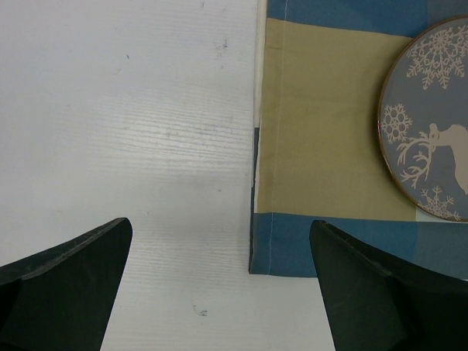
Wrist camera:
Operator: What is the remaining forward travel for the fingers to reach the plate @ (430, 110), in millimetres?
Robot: Approximately 188 millimetres.
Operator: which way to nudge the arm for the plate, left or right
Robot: Right.
